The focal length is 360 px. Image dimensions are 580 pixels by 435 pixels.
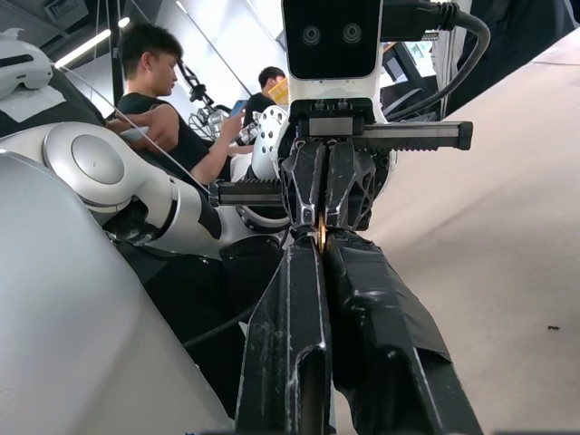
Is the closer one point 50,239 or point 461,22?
point 461,22

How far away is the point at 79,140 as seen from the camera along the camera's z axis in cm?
26.5

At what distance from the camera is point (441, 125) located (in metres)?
0.156

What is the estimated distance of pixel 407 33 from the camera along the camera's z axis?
0.152m

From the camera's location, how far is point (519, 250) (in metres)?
0.268

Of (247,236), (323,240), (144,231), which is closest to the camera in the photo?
(323,240)

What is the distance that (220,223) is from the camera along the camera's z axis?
14.73 inches

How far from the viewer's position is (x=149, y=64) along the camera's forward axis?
1084mm

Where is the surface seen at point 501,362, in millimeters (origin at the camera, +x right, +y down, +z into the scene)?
(132, 88, 214)

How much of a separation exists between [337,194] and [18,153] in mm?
247

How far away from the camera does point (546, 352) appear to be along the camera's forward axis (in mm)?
202

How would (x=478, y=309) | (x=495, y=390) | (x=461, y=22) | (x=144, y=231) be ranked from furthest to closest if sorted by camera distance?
(x=144, y=231), (x=478, y=309), (x=495, y=390), (x=461, y=22)

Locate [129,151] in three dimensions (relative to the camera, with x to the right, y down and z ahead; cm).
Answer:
(-13.0, -5.6, 29.9)

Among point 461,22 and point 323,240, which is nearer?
point 323,240

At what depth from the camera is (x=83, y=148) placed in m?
0.265

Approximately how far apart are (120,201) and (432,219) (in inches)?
11.85

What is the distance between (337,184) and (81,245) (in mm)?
205

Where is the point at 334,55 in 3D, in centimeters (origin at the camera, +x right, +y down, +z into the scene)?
(2.2, -7.0, 15.4)

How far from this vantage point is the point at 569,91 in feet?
1.294

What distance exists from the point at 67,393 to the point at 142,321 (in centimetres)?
7.2

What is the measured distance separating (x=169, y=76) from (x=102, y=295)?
41.39 inches

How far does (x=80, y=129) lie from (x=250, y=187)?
0.180m

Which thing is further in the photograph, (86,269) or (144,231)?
(144,231)
